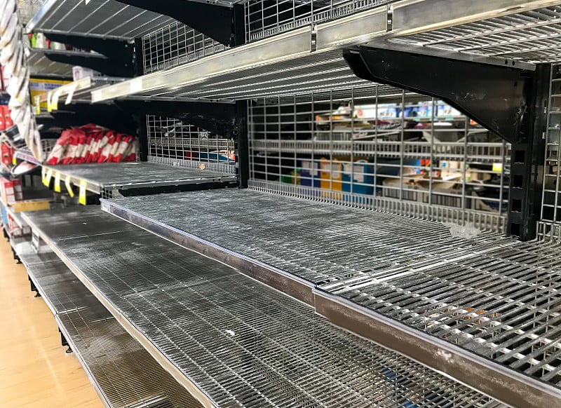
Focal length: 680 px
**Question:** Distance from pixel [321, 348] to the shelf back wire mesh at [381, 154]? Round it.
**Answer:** Roughly 0.7 meters in a straight line.

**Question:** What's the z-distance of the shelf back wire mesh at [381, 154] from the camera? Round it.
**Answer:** About 2.3 meters.

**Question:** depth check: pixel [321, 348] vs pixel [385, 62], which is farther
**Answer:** Pixel [321, 348] is farther.

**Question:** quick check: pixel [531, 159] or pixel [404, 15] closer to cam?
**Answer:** It's pixel [404, 15].

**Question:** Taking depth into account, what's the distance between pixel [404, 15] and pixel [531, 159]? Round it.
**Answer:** About 0.6 meters.

